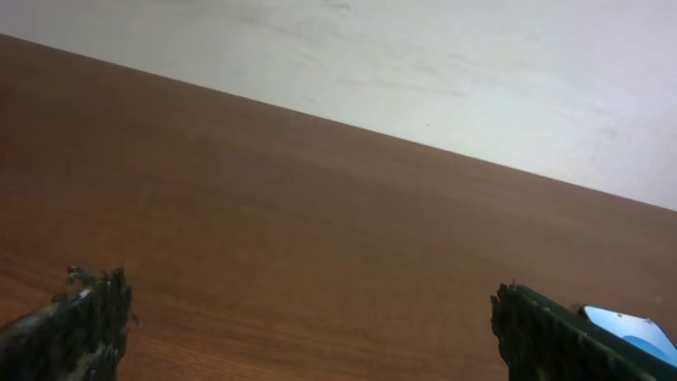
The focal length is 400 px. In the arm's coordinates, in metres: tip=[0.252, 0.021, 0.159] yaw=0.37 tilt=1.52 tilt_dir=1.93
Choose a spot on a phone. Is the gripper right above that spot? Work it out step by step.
Phone: at (637, 330)
Spot straight below the gripper: below the image
Error right in the image ≈ 0.336 m
Error up in the image ≈ 0.173 m
Image right, in the arm's axes = (cos(yaw), sin(yaw)) = (cos(0.37), sin(0.37)) = (0.932, 0.362)
Image up, in the arm's axes = (-sin(yaw), cos(yaw)) = (-0.362, 0.932)
Move = error right · image right + error up · image up = 0.336 · (0.932, 0.362) + 0.173 · (-0.362, 0.932) = (0.251, 0.283) m
New position = tip + move = (0.252, 0.021) + (0.251, 0.283) = (0.503, 0.304) m
Length of the move = √(0.251² + 0.283²) = 0.378 m
Lined up (within 0.02 m)? 0.378 ≥ 0.02, so no
